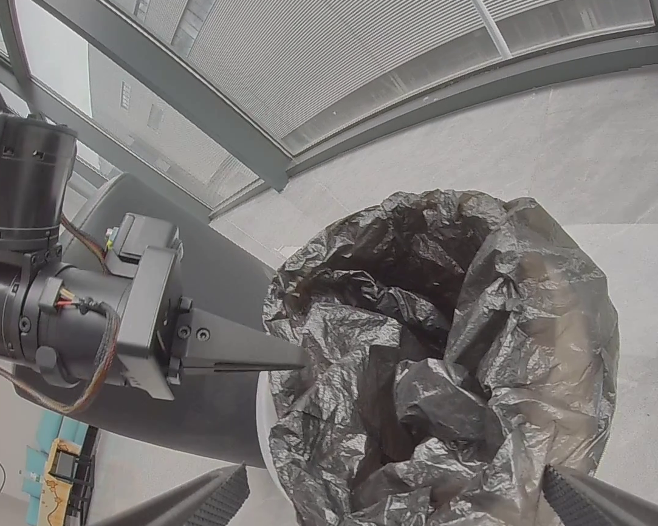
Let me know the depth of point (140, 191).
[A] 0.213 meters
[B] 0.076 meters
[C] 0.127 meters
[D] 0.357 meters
D

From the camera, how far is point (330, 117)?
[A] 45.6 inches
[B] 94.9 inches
A

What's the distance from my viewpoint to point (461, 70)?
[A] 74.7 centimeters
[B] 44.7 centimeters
A

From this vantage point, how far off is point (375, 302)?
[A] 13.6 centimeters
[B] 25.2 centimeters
B

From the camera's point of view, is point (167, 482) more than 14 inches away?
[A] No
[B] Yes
B

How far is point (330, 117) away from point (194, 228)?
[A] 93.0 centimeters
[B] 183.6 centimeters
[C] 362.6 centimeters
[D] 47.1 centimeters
A

